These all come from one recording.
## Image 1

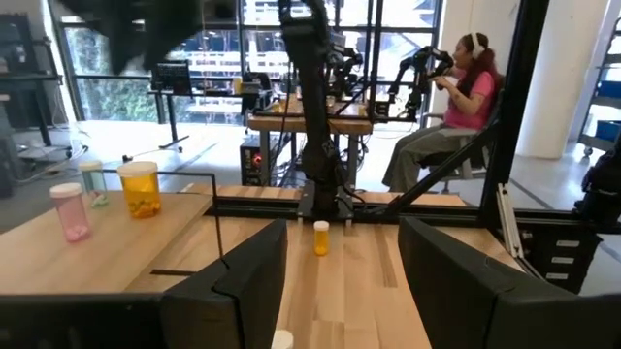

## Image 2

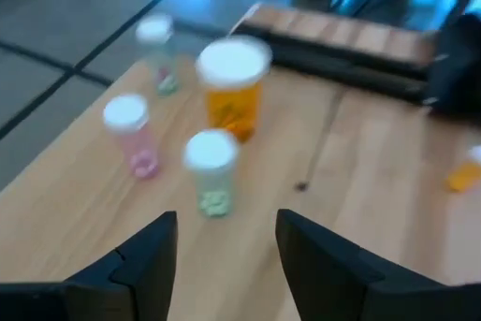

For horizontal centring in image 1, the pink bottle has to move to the right.
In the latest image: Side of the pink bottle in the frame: left.
